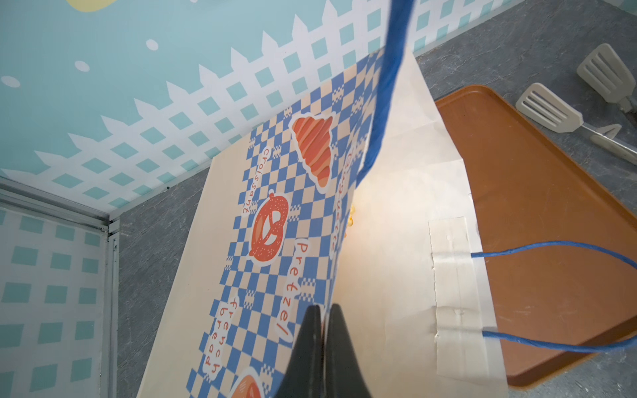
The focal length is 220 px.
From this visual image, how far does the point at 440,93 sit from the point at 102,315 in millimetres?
781

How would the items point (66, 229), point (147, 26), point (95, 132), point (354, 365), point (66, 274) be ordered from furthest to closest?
1. point (66, 229)
2. point (66, 274)
3. point (95, 132)
4. point (147, 26)
5. point (354, 365)

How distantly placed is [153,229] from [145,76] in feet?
0.878

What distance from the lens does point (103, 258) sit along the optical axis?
487 mm

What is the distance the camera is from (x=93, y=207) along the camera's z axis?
1.597ft

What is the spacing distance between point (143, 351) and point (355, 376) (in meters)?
0.460

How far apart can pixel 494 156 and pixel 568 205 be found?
0.112 m

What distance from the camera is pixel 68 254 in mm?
440

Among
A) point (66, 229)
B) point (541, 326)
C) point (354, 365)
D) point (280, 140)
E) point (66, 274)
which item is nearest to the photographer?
point (354, 365)

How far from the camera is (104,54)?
0.312 meters

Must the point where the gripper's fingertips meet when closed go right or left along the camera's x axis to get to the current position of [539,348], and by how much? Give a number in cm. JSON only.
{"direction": "right", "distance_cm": 25.9}

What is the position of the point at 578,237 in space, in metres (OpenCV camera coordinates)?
(0.345, 0.058, 0.299)

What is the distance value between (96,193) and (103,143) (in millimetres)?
136

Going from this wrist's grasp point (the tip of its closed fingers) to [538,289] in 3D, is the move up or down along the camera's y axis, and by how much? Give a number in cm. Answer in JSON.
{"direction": "down", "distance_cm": 6.6}

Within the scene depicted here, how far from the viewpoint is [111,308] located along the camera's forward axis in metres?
0.409

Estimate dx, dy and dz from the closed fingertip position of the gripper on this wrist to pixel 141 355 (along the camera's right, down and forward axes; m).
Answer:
(-0.289, 0.193, 0.260)

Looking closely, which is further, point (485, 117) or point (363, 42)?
point (363, 42)

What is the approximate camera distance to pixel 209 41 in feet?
1.153

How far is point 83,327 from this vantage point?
0.410 metres

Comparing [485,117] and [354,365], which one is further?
[485,117]

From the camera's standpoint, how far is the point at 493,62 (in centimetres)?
45.0

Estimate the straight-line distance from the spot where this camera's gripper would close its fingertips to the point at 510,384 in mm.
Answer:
310

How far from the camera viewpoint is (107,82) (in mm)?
337

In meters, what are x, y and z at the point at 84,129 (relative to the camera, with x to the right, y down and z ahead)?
(-0.400, -0.097, 0.371)

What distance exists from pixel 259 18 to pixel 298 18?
2.67 inches

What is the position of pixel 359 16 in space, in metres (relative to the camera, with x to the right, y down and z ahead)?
(0.069, -0.311, 0.419)
